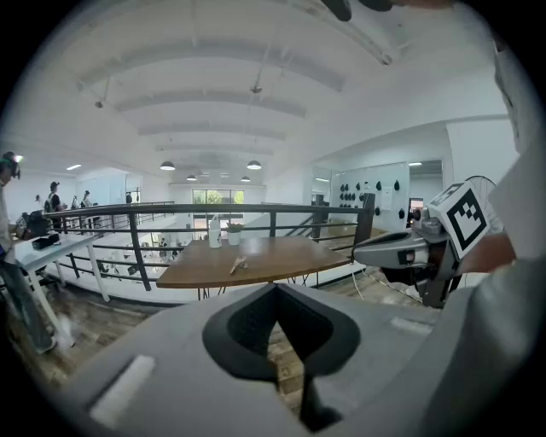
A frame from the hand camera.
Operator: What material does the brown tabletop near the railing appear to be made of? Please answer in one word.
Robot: Wood
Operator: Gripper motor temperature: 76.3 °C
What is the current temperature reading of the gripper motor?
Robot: The gripper motor temperature reading is 76.3 °C.
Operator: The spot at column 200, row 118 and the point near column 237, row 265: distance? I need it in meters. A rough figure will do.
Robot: ~4.6 m
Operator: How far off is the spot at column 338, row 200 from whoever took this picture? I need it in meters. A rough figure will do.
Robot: ~4.6 m
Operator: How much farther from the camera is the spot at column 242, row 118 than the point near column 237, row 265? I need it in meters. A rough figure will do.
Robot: ~2.7 m
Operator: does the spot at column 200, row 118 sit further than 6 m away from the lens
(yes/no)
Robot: No
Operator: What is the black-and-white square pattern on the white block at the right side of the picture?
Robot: It is a fiducial marker.
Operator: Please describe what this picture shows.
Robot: A fisheye view from a gripper shows a bright, white-walled indoor space with an arched ceiling, a brown table beside a dark railing, and several people on the left.
